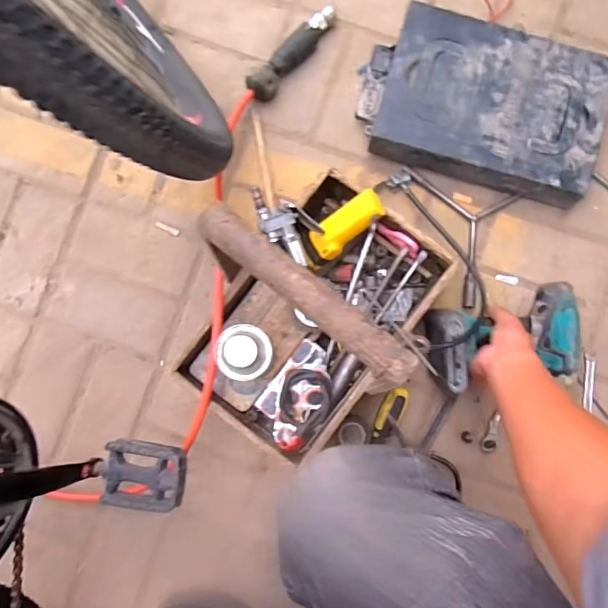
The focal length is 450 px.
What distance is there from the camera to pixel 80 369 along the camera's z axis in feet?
2.26

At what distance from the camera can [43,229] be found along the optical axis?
2.367ft

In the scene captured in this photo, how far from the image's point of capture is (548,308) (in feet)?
1.90

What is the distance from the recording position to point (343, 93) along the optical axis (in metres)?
0.73

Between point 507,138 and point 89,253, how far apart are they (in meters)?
0.63

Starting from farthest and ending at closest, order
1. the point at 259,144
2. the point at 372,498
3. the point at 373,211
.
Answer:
the point at 259,144, the point at 373,211, the point at 372,498

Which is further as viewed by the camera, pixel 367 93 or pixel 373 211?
pixel 367 93

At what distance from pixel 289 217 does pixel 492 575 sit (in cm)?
44.3

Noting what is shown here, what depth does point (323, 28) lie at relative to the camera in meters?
0.73

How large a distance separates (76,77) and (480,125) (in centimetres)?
53.0

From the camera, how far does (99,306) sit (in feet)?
2.29

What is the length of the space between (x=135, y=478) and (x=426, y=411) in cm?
40.3

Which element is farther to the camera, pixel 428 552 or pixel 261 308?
pixel 261 308

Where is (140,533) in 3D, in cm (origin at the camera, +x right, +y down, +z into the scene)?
(-24.8, 35.2, 65.9)

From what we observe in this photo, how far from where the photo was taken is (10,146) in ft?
2.45

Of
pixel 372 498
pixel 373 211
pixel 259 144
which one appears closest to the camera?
pixel 372 498

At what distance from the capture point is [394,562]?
12.76 inches

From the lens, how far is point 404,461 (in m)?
0.40

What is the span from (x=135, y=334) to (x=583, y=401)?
2.225ft

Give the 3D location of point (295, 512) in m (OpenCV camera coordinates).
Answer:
(-0.007, 0.189, 0.383)

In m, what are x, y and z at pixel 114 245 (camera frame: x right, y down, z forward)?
(-0.285, -0.083, 0.706)

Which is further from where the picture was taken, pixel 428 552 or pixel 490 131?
pixel 490 131

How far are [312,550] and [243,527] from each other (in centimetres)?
33.7
